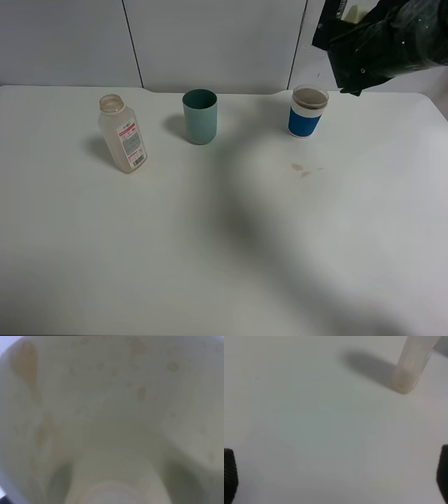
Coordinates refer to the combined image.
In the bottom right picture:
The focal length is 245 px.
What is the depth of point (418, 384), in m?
0.413
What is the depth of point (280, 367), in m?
0.433
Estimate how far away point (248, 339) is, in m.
0.482
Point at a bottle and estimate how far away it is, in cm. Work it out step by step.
Pixel: (416, 354)
Edges: (405, 342), (430, 354)
Apparent size = √((430 − 405)² + (354 − 342)²) = 28 px
Actual size ≈ 3.8 cm
Depth = focal length × actual size ÷ apparent size = 245 × 3.8 ÷ 28 = 33.2 cm
